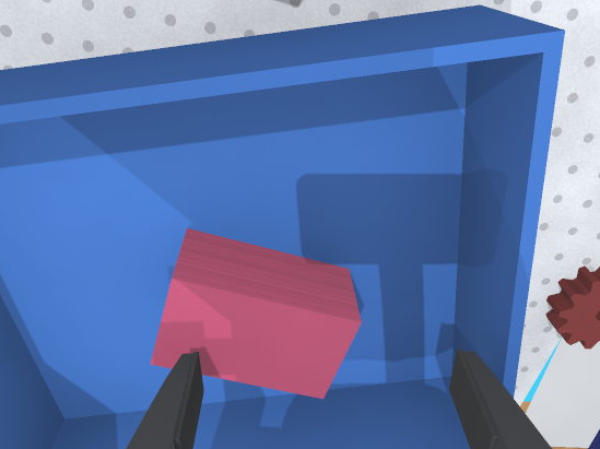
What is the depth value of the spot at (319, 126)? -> From where the picture was taken, the spot at (319, 126) is about 6.0 inches away.
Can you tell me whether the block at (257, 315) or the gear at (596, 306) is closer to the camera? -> Looking at the block at (257, 315) and the gear at (596, 306), the camera sits closer to the block.
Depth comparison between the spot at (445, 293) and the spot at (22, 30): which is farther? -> Between the spot at (445, 293) and the spot at (22, 30), the one lying at greater depth is the spot at (445, 293).
